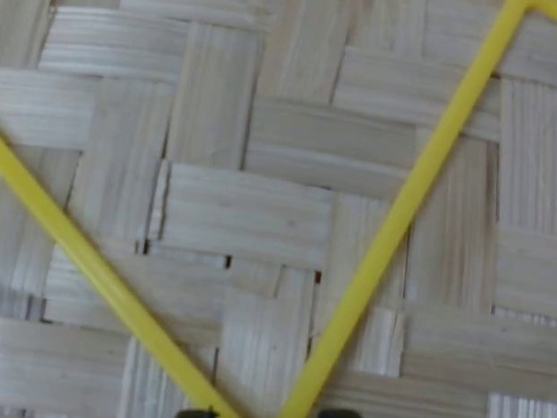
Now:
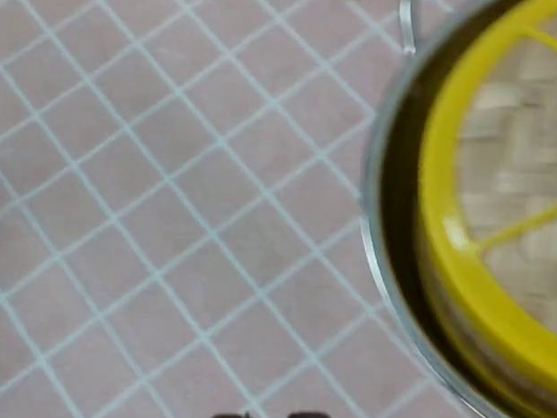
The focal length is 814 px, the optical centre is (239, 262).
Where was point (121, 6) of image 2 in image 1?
out of view
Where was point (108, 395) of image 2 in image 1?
out of view
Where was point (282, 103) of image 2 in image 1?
out of view
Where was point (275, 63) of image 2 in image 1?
out of view
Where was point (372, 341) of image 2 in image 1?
out of view
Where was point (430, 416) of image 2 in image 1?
out of view
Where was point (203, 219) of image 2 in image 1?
out of view
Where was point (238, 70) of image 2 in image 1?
out of view
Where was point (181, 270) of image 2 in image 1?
out of view
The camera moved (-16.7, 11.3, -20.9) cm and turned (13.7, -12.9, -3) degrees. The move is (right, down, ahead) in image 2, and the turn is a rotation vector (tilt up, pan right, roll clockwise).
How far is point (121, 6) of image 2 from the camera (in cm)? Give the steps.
Same point in image 1: out of view, so can't triangulate
Depth by eye ≈ 50.2 cm
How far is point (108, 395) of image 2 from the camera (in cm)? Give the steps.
Same point in image 1: out of view, so can't triangulate
Depth by eye ≈ 42.0 cm
